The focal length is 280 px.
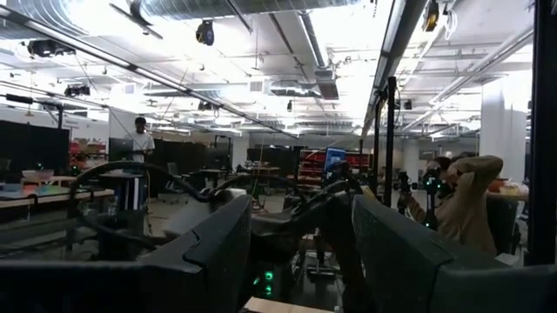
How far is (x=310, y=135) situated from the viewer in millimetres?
5877

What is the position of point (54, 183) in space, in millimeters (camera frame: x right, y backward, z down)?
(-2682, -3309, 285)

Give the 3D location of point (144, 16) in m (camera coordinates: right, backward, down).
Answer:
(-1.433, -2.956, -1.506)

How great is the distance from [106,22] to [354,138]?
441.9cm

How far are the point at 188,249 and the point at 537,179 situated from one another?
0.794m

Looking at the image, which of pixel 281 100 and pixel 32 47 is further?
pixel 281 100

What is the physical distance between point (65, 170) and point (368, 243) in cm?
449.2

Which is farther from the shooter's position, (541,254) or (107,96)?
(107,96)

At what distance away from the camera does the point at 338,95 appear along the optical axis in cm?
560.6

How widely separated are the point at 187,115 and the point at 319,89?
2.787 metres

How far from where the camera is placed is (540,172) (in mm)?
603

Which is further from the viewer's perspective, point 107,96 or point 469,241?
point 107,96

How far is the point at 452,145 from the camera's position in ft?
16.928

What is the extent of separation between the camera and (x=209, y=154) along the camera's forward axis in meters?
5.903

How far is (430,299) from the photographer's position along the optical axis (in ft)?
0.198

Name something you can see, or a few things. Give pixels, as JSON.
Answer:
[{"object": "small green light", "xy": [267, 277]}, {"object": "person", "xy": [466, 196]}]

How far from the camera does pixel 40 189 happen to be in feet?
9.945

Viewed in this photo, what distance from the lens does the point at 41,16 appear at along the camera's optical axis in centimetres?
304.2
